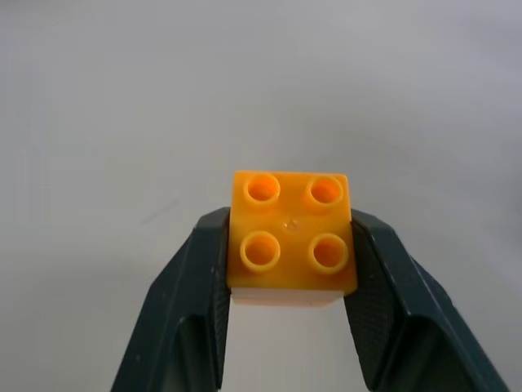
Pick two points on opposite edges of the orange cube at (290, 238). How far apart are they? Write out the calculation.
Real size ≈ 3.2 cm
Endpoints: (229, 237), (352, 240)
Size in pixels = sqrt((352 - 229)^2 + (240 - 237)^2) = 123 px
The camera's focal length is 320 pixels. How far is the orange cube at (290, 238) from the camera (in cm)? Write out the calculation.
Depth = focal length * real size / size in pixels = 320 * 3.2 / 123 = 8.3 cm
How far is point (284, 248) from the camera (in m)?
0.082
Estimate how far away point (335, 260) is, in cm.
8.1
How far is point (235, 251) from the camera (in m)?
0.082
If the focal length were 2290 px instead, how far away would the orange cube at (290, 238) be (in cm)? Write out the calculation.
Depth = focal length * real size / size in pixels = 2290 * 3.2 / 123 = 59.6 cm
